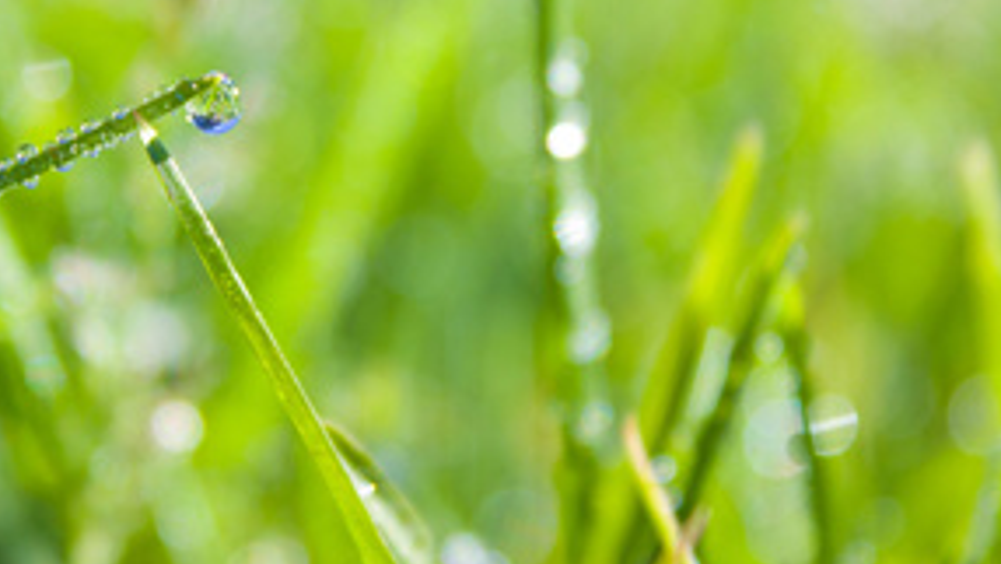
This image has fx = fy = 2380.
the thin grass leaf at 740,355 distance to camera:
123 millimeters
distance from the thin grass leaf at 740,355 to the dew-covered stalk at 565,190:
16 millimeters
